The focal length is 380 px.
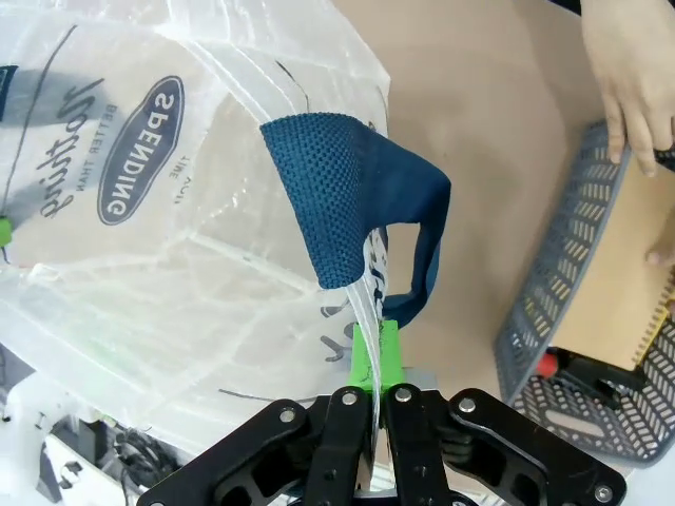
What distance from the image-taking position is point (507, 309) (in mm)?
380

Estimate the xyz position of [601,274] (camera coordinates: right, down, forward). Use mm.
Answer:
(293, 13, 346)

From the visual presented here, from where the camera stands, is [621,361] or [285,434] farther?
[621,361]

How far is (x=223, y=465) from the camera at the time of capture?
8.2 cm

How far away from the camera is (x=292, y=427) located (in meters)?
0.094

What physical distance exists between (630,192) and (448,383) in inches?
11.79

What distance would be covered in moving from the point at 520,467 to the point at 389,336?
0.066 metres

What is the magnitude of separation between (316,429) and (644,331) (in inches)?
17.27

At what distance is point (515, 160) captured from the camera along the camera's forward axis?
35.5cm

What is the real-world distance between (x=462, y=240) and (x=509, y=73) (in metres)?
0.189

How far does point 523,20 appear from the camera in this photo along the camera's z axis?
1.040 ft

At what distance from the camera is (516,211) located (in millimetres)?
363

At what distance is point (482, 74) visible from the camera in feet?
1.145

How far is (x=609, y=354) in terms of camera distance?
35.3 cm

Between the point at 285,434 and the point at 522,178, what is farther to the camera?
the point at 522,178

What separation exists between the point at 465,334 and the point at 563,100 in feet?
0.905

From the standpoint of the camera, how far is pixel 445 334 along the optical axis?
405mm

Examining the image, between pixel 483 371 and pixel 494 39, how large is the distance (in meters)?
0.365

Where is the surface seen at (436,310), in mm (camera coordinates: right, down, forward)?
(113, 52, 405)

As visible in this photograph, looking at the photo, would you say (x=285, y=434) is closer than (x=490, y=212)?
Yes

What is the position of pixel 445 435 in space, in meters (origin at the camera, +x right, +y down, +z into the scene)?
(0.031, 0.047, 0.095)
